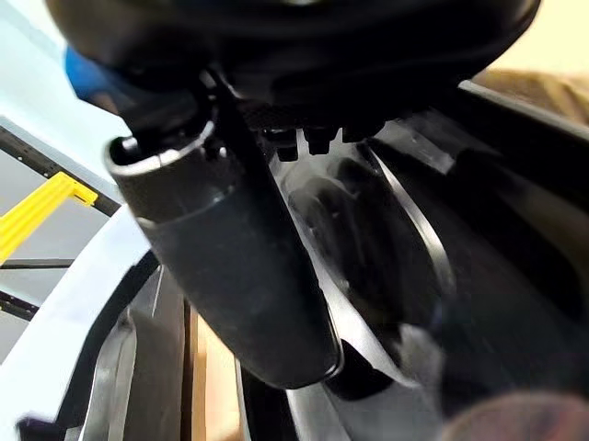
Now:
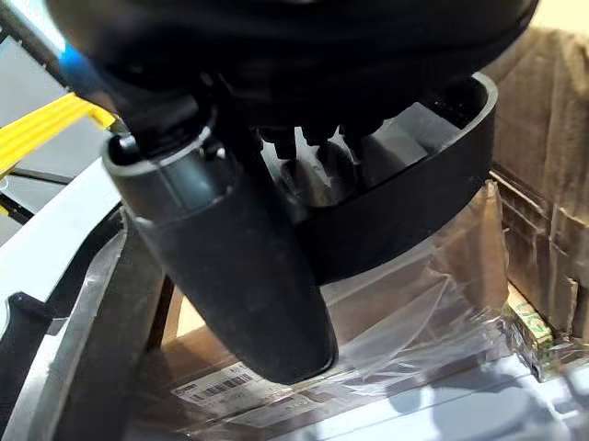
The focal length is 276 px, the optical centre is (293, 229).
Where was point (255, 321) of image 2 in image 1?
on the gripper
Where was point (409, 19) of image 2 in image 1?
on the gripper
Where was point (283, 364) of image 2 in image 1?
on the gripper
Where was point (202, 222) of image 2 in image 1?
on the gripper
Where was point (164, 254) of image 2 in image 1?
on the gripper
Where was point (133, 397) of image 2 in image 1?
out of view
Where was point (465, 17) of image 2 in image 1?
on the gripper
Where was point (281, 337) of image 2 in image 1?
on the gripper
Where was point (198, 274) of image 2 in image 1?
on the gripper
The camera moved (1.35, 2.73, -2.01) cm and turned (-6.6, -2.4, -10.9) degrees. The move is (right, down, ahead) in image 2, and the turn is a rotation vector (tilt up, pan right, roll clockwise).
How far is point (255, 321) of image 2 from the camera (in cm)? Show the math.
In image 1: it moves with the camera, so can't triangulate
Estimated depth ≈ 7.0 cm
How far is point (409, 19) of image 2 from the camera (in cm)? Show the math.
In image 1: it moves with the camera, so can't triangulate
Estimated depth ≈ 4.4 cm
